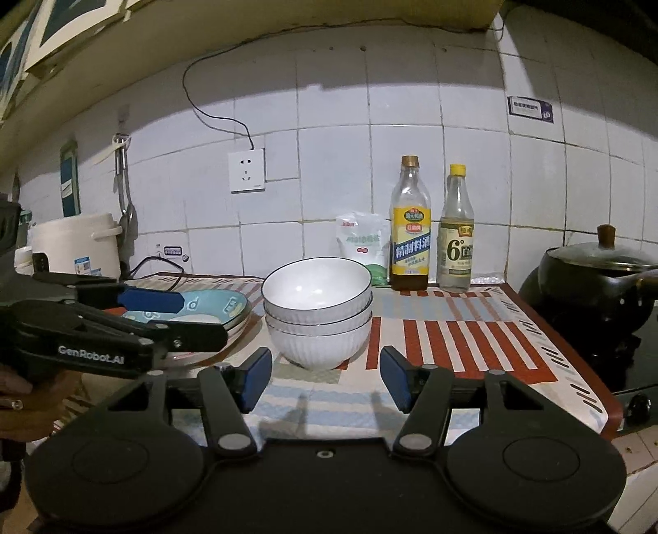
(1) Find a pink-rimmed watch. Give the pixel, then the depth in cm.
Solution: Pink-rimmed watch not found
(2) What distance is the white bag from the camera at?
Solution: Around 60.7 cm
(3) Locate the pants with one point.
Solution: No pants in this image
